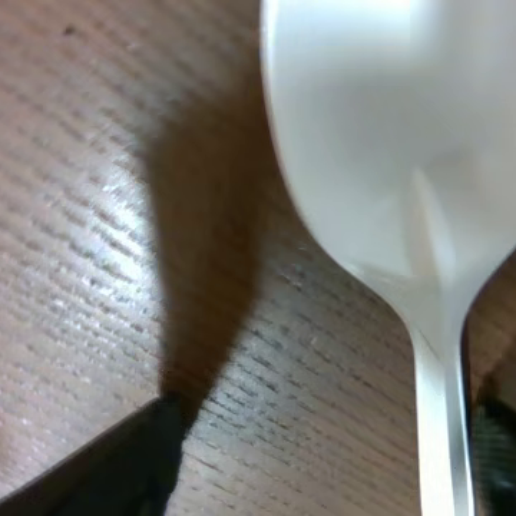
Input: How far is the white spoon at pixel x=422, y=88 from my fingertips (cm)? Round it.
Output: It's 7 cm.
